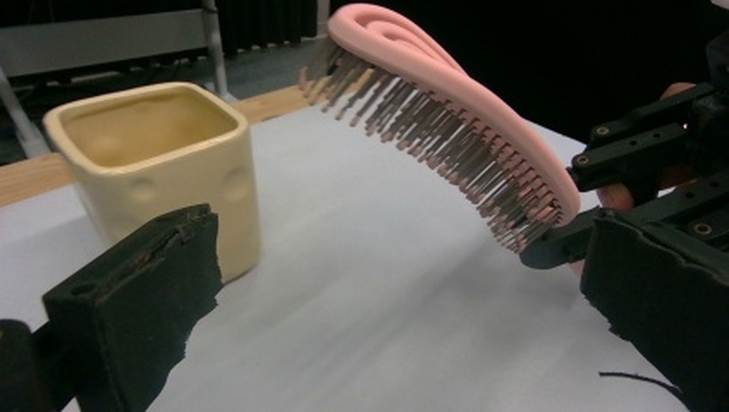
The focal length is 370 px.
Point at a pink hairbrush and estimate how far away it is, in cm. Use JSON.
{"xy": [418, 103], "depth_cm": 11.2}
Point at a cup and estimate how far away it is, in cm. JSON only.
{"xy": [150, 141], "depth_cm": 24.1}
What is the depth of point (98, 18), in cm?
139.6
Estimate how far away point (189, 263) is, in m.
0.08
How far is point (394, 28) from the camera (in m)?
0.11
